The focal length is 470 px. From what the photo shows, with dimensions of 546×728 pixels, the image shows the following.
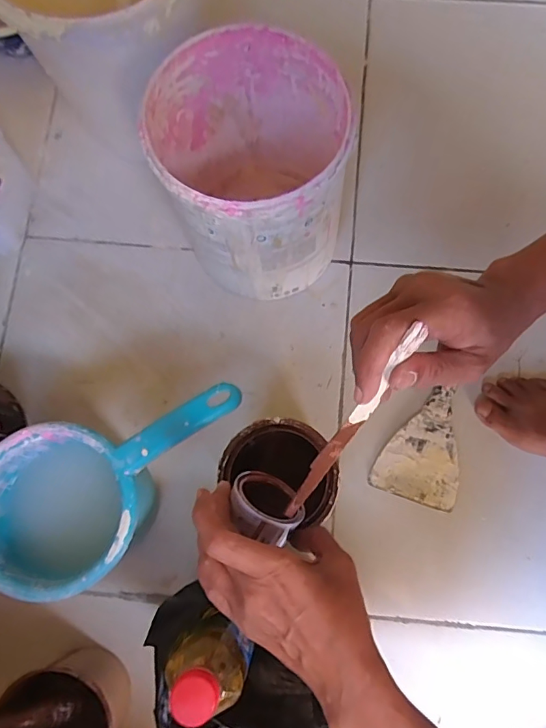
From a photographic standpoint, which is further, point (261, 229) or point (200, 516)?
point (261, 229)

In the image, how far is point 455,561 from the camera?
0.479 meters

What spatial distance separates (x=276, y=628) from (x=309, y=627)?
0.069 feet

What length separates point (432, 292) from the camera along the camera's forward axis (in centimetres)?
25.1

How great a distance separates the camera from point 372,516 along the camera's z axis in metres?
0.497

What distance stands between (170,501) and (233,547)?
0.260m

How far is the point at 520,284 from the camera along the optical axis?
0.291 m

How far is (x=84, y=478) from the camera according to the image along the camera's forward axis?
0.450 m

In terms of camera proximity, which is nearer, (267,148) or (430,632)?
(430,632)

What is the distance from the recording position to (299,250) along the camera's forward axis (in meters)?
0.475

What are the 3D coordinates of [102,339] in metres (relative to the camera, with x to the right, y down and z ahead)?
(-0.202, -0.027, 0.582)

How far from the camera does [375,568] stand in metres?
0.485

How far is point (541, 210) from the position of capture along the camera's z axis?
2.107ft

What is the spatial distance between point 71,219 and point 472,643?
0.672 m

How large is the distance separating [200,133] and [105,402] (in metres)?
0.313

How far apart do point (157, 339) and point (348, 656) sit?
1.356 ft

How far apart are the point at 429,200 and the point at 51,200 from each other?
509 mm

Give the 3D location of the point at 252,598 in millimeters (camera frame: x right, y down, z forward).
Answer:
(-12, 144, 279)

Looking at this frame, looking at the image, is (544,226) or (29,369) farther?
(544,226)

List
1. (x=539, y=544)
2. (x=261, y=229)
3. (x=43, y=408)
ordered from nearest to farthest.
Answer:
(x=261, y=229) < (x=539, y=544) < (x=43, y=408)

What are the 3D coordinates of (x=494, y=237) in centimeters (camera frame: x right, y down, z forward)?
(32.6, -18.5, 68.0)

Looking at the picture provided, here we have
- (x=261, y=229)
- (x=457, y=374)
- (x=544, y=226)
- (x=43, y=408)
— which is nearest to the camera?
(x=457, y=374)

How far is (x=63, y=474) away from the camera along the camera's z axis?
452mm
